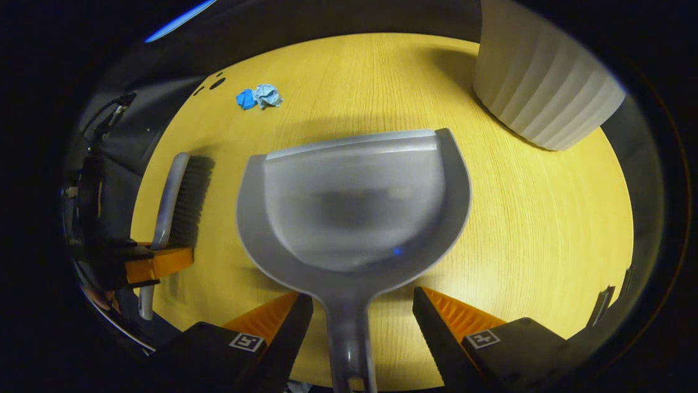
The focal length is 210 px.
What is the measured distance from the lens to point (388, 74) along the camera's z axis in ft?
0.787

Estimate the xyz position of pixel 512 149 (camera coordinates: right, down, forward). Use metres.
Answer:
(0.186, -0.065, 0.170)

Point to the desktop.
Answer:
(538, 227)

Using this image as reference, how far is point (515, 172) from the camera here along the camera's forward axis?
0.161 metres

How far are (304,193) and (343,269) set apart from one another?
0.084m

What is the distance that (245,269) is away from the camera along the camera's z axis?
0.572 feet

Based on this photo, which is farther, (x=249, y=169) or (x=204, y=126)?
(x=204, y=126)

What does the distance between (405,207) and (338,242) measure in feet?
0.217

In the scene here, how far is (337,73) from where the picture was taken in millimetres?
257

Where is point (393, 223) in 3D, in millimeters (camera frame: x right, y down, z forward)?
(37, 26, 163)

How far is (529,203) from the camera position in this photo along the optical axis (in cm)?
14.6

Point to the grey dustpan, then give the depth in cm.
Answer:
[355, 208], 17.2 cm

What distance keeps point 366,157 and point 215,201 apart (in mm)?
190

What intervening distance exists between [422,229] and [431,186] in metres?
0.044

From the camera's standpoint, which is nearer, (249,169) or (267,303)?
(267,303)

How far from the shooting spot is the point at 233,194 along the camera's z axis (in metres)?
0.211

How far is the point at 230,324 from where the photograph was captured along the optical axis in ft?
0.258

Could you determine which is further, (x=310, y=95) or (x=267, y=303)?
(x=310, y=95)

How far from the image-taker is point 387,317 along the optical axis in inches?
5.42

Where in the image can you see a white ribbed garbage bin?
(544, 94)
